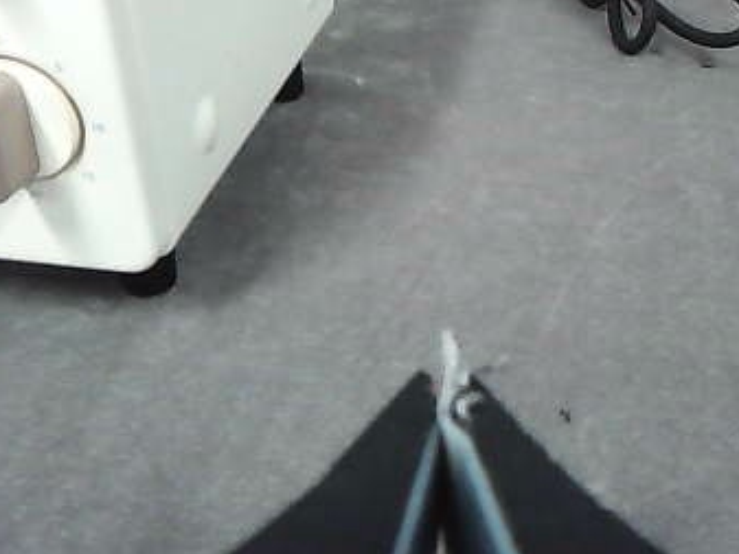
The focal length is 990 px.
Camera-to-point at (340, 393) range?
From where the picture was taken, the point at (340, 393) is about 303 millimetres away.

The point at (340, 393) to the point at (185, 550), how far?
Going straight from the point at (340, 393) to the point at (185, 550) covers 66 millimetres.

need distance the point at (205, 358) to the point at (514, 281)
The estimated distance from the point at (514, 281) to the point at (205, 358) is 107 millimetres.

